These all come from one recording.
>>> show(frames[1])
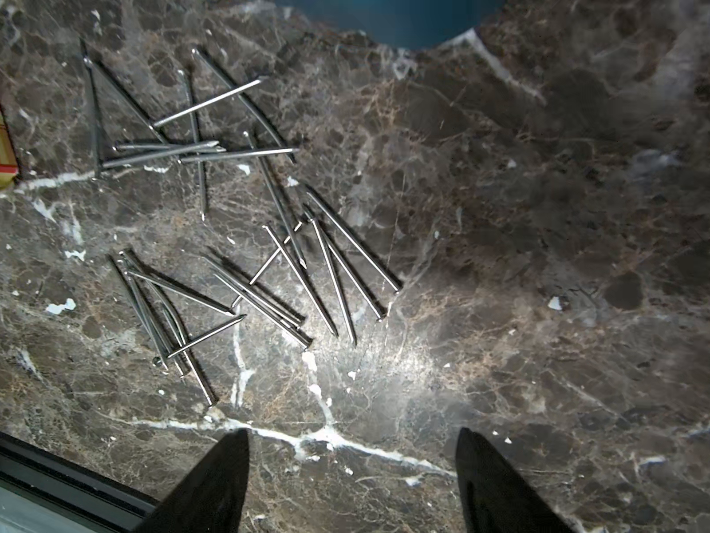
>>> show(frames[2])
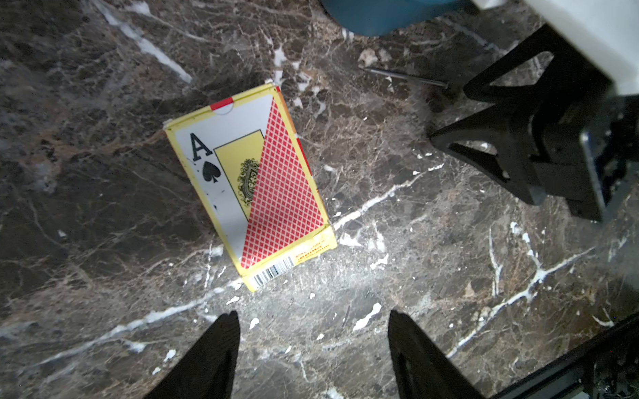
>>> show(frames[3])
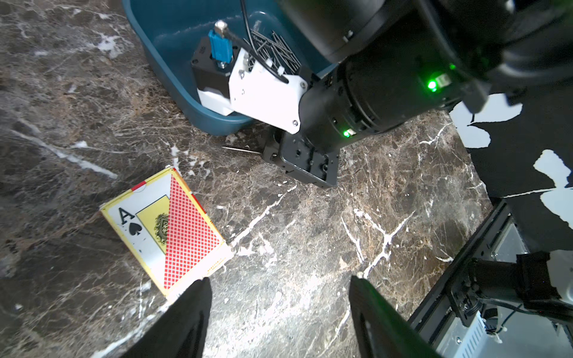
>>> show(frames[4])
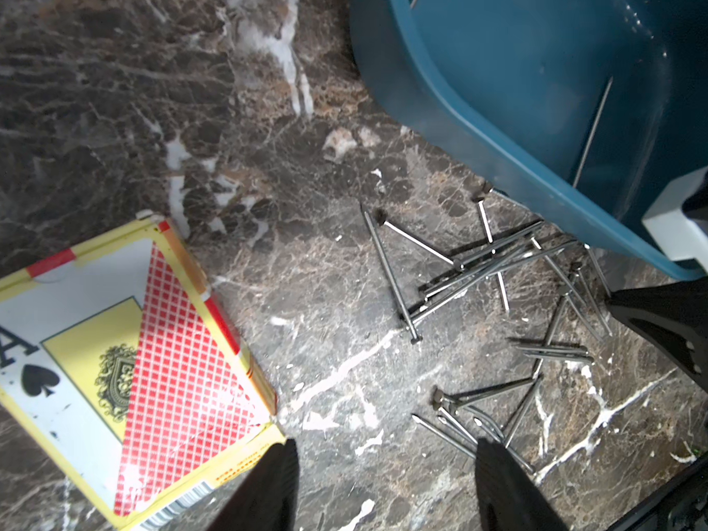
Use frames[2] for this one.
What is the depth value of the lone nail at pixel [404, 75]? 181 mm
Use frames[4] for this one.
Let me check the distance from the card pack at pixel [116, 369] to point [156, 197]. 61 mm
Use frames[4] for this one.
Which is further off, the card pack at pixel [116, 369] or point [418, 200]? point [418, 200]
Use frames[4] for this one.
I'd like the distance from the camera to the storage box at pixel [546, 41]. 187 mm
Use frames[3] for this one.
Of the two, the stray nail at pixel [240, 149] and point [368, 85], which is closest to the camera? point [368, 85]
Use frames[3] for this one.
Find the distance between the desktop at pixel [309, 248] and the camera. 269 mm
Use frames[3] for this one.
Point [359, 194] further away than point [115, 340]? yes
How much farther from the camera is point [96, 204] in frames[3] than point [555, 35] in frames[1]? 53 mm
